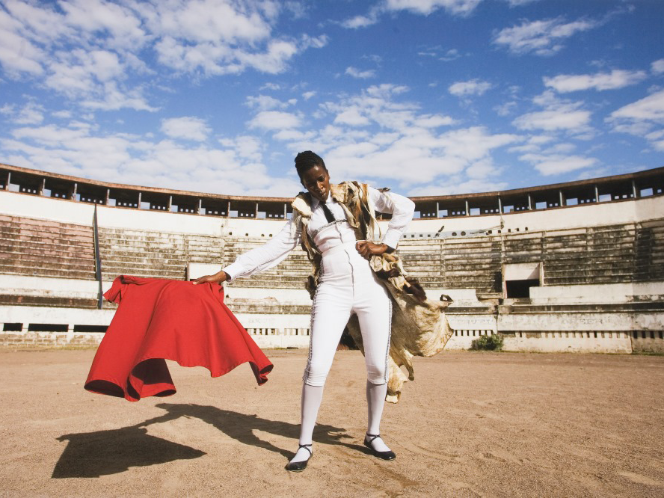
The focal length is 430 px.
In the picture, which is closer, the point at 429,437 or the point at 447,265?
the point at 429,437

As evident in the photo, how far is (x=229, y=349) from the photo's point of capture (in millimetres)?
3129

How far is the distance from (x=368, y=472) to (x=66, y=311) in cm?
1783

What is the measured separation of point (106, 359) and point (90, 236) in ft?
75.8

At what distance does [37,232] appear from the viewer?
70.3 feet

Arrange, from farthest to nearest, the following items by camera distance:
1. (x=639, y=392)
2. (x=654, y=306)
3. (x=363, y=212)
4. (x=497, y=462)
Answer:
(x=654, y=306)
(x=639, y=392)
(x=363, y=212)
(x=497, y=462)

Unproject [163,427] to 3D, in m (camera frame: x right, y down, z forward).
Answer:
(-1.66, 1.76, 4.24)

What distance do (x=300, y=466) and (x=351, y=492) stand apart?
509 millimetres

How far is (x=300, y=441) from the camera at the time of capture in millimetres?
3199

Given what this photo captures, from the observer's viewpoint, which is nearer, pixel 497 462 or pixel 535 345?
pixel 497 462

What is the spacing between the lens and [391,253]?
3731 mm

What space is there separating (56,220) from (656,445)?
26322mm

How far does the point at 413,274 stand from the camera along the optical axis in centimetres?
2277

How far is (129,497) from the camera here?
2.50 m

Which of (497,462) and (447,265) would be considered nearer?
(497,462)

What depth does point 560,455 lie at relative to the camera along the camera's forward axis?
11.1 ft

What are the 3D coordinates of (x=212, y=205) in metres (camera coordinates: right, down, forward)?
(-7.93, -2.90, 28.65)

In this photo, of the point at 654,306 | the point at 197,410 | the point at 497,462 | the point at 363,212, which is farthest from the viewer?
the point at 654,306

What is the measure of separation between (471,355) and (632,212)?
1366 cm

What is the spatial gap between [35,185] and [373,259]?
27.2 metres

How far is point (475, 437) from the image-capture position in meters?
3.93

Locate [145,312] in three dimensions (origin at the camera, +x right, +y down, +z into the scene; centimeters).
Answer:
(-138, 47, 318)

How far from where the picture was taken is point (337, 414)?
16.9 feet
